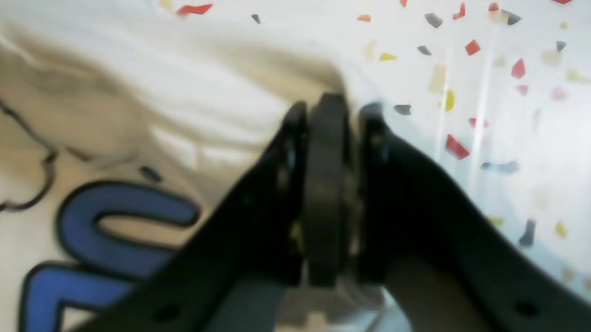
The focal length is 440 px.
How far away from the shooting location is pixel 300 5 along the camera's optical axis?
247 millimetres

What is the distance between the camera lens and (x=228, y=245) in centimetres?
7.2

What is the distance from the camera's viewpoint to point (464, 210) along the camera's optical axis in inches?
2.86

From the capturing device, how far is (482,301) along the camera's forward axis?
56mm

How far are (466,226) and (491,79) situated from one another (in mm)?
176

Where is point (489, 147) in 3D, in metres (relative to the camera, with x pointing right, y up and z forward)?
(0.099, 0.009, 0.211)

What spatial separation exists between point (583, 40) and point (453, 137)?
3.55 inches

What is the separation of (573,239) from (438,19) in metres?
0.133

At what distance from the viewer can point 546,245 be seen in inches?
7.75

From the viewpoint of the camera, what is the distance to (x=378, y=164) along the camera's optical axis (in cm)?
9.0

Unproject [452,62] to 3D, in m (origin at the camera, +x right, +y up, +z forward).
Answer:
(0.085, 0.056, 0.224)

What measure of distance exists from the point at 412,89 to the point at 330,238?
15.6cm

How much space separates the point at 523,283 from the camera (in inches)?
2.31

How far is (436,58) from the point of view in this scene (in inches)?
8.90

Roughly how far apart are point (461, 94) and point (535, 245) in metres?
0.082

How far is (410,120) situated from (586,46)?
0.104 meters

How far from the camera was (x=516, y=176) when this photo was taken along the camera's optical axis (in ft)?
0.674

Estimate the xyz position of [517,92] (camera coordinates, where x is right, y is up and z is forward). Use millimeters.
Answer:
(116, 38, 214)
